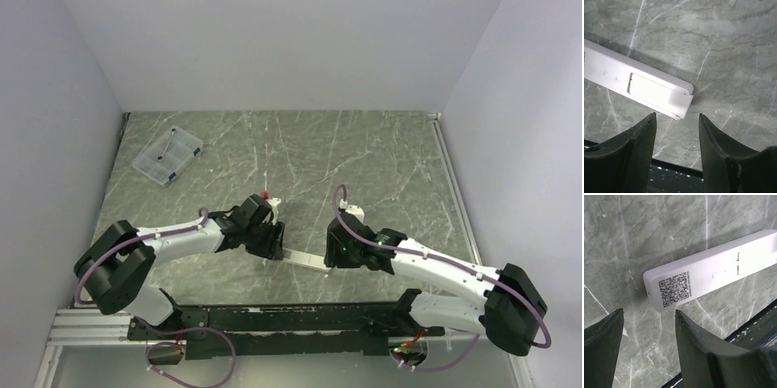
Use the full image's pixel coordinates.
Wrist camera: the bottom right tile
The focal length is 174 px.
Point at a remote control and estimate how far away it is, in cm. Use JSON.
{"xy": [711, 273], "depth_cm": 15.6}
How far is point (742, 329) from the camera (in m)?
0.25
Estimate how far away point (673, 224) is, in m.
0.15
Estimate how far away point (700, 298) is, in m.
0.19
